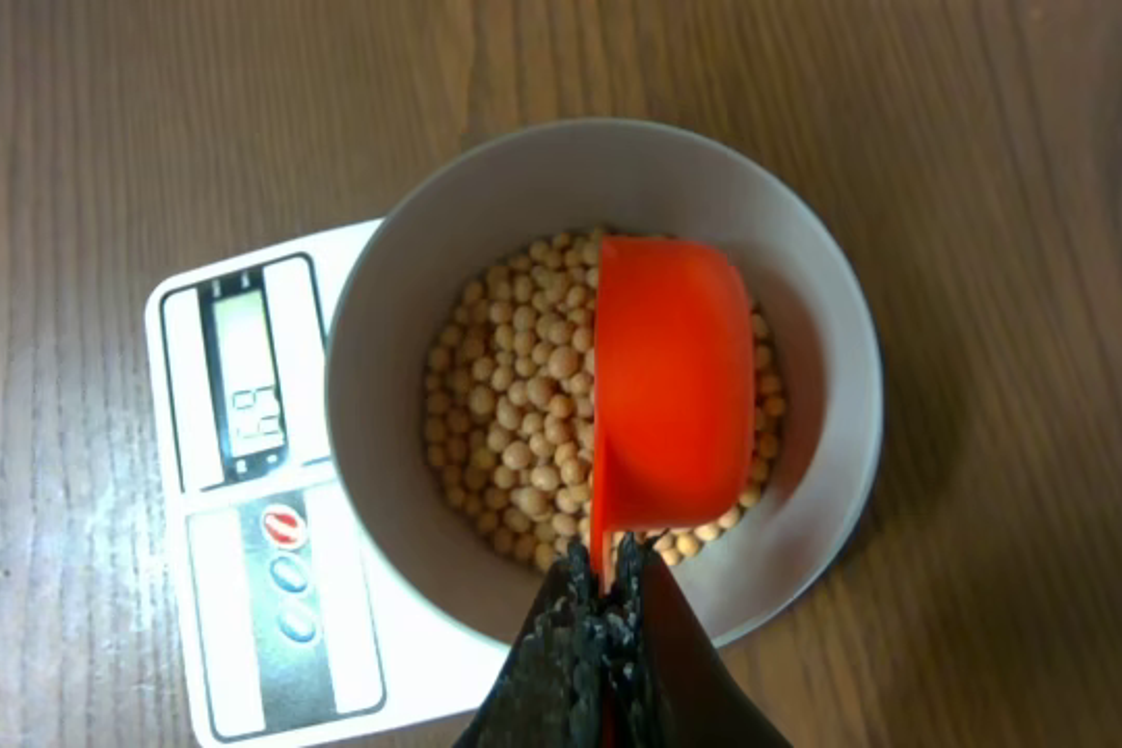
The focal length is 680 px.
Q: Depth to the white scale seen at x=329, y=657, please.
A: About 19 cm.
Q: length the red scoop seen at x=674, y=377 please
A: About 5 cm.
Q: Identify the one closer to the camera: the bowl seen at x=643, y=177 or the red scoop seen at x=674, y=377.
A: The red scoop.
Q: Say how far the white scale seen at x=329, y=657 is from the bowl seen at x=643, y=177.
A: About 16 cm.
